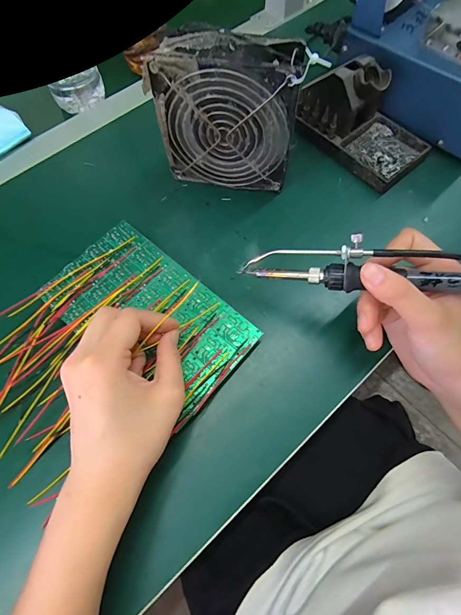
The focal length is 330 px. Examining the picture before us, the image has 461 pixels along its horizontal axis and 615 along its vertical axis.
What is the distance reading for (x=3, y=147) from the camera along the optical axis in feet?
1.203

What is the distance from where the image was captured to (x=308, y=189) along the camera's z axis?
0.339m

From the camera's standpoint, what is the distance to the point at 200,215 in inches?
12.99

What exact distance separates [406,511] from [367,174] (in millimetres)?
338

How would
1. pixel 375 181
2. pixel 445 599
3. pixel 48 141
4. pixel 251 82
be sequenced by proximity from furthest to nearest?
1. pixel 48 141
2. pixel 375 181
3. pixel 251 82
4. pixel 445 599

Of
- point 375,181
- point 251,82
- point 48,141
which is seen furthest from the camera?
point 48,141

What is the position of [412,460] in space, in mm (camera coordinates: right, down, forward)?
(187, 157, 334)

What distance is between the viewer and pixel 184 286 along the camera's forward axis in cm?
28.6

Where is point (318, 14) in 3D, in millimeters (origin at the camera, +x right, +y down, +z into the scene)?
(122, -403, 448)

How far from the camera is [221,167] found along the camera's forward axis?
1.063 feet

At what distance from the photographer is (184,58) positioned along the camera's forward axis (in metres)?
0.241

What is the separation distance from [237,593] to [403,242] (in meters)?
0.363

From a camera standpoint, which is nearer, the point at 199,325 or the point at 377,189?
the point at 199,325

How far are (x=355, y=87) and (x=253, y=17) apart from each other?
27.6cm

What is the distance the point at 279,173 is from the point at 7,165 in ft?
1.032

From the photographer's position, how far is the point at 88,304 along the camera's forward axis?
11.02 inches

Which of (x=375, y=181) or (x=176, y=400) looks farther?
(x=375, y=181)

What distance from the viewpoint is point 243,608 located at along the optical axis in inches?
12.90

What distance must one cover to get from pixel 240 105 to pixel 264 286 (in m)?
0.150

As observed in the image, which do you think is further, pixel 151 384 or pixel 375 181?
pixel 375 181

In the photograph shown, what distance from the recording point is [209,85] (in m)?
0.251

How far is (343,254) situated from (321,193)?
0.466 ft

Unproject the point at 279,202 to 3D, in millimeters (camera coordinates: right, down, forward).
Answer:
(51, -108, 334)
